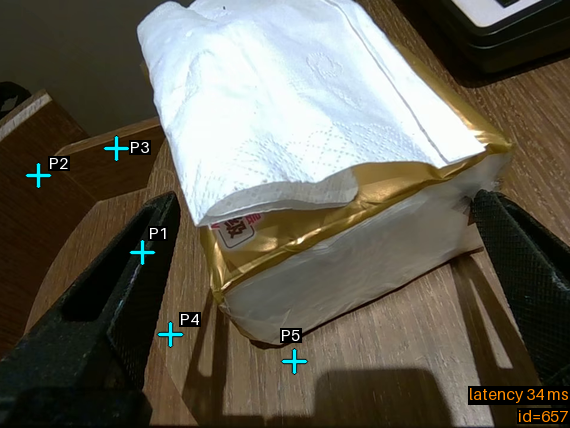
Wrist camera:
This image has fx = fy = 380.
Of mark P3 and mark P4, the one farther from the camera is mark P3.
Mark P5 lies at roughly 0.15 metres from the camera.
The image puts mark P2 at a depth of 0.33 metres.
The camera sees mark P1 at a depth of 0.09 metres.
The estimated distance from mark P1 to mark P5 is 0.09 metres.
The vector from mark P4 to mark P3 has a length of 0.22 metres.
